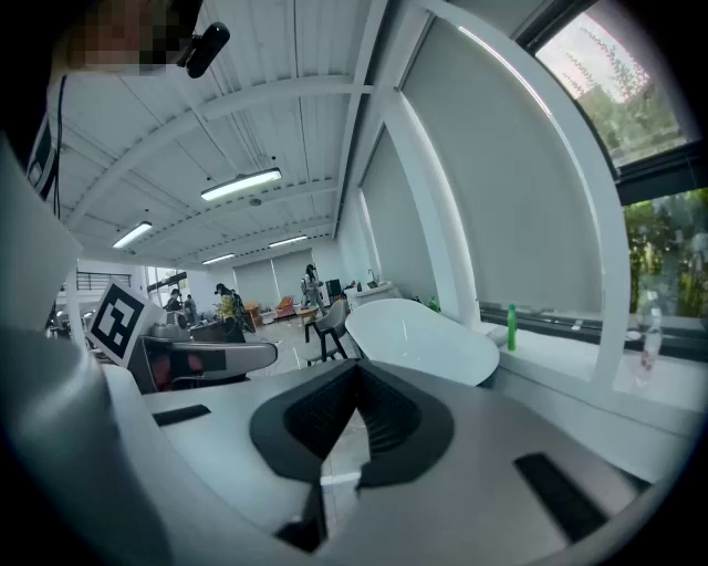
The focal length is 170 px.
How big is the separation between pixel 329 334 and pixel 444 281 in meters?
0.98

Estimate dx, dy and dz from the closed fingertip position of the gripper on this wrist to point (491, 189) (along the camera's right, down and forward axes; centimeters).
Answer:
(74.8, -54.7, 59.4)

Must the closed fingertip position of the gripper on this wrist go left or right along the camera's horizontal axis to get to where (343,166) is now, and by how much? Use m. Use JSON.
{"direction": "left", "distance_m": 0.183}

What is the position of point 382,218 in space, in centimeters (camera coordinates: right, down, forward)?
(36.1, -85.0, 221.8)

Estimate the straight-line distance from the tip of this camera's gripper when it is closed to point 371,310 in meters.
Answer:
1.53

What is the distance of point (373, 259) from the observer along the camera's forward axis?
2.71m

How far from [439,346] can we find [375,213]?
199.9 cm

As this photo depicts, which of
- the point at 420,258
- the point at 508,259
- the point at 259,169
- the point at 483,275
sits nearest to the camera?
the point at 508,259

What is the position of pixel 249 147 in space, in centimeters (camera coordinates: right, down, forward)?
(-133.5, -166.1, 156.2)

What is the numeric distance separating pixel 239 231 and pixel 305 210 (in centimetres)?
180.8

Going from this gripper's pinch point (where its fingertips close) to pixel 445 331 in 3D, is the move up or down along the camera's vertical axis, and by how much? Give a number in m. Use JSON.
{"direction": "down", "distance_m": 0.300}

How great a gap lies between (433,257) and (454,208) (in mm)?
373

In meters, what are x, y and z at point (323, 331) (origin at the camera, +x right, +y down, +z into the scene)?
(-0.253, 0.402, 1.266)

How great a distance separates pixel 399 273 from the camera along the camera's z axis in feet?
6.93

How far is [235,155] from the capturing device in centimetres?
157.6

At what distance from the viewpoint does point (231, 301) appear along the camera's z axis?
2.87 metres

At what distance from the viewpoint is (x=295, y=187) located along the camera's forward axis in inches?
105.82

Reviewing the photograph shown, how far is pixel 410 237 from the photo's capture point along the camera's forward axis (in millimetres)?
1669

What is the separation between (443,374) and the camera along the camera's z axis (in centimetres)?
101.4

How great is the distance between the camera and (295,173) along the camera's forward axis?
2368 millimetres

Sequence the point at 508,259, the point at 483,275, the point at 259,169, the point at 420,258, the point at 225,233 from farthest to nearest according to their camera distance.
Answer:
the point at 225,233 > the point at 259,169 > the point at 420,258 > the point at 483,275 > the point at 508,259

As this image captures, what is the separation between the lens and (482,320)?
105.6 centimetres

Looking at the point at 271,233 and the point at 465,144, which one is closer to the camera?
the point at 465,144

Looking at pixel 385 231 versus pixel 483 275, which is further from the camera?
pixel 385 231

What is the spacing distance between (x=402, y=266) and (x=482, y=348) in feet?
4.62

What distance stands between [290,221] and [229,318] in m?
2.74

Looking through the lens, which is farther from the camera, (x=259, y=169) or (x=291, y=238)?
(x=291, y=238)
